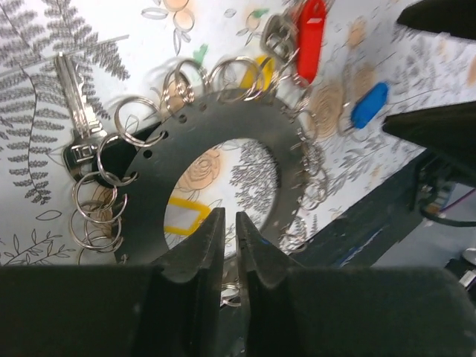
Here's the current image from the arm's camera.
remaining gripper advance to the red key?
approximately 9.1 cm
Are the gripper fingertips closer than 5.2 cm to the yellow tag at (x=174, y=230)? Answer yes or no.
yes
Compared with the jaws, is the red key on the left or the right?
right
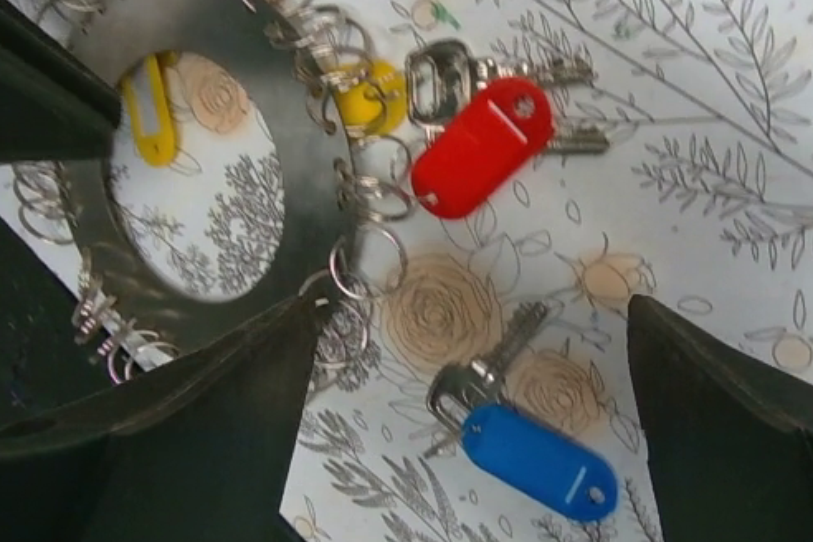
remaining gripper advance to the yellow tag at (x=146, y=85)?
approximately 10.1 cm
Are the gripper fingertips closer than 3 cm to the red key at (x=501, y=129)? Answer yes or no.
no
Compared with the jaws, is the yellow tag at (x=146, y=85) on the left or the right?
left
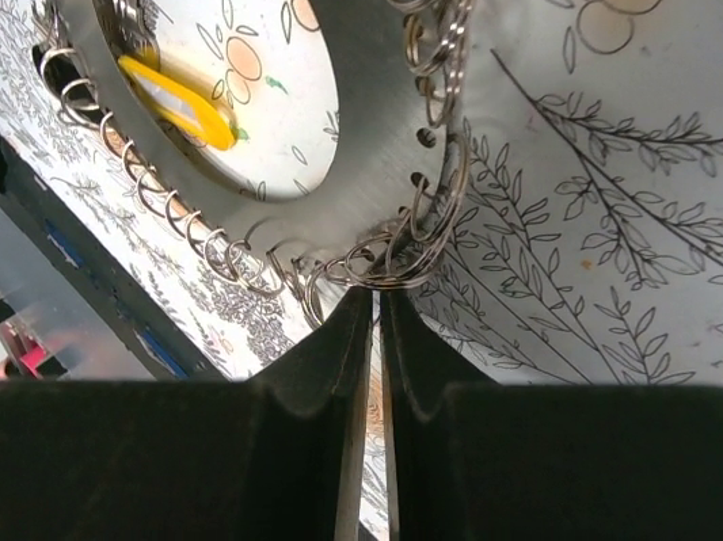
remaining gripper advance to the yellow-tagged key?
approximately 5.1 cm
Compared with the jaws, is the yellow-tagged key on the left or the right?
left
